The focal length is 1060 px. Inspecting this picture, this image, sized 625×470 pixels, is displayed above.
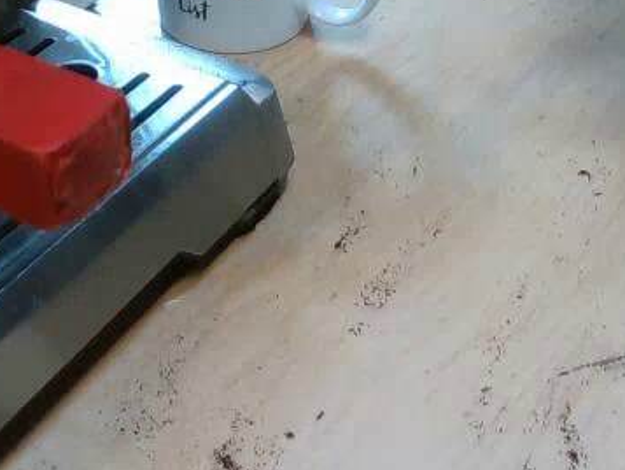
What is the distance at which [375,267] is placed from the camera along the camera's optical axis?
416mm

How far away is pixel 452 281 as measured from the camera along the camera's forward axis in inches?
16.19

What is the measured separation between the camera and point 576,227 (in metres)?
0.439

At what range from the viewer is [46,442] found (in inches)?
13.68

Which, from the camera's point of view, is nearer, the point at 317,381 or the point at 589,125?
the point at 317,381

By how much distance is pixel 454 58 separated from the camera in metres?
0.536

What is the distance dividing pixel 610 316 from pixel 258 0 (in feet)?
0.769

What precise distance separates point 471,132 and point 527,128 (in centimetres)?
2.7

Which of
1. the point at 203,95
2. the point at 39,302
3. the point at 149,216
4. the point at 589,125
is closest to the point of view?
the point at 39,302

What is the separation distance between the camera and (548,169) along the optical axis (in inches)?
18.41

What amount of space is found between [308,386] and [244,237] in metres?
0.080

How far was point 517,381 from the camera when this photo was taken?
0.374 m

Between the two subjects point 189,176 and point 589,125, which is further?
point 589,125

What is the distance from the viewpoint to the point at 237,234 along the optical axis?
426 mm

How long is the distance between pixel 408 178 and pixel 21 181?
314 mm

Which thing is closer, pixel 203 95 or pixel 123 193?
pixel 123 193

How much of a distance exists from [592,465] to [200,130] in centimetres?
17.9

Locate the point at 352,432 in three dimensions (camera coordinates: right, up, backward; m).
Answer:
(0.013, -0.065, -0.355)

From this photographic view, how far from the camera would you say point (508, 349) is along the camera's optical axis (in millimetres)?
385

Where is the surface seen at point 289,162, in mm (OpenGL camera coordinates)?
(-9, 30, -438)

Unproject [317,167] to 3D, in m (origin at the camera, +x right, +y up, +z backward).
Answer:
(0.002, 0.030, -0.463)

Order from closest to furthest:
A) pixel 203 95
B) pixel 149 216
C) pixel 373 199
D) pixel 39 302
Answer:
pixel 39 302 < pixel 149 216 < pixel 203 95 < pixel 373 199

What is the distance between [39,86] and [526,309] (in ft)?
0.887
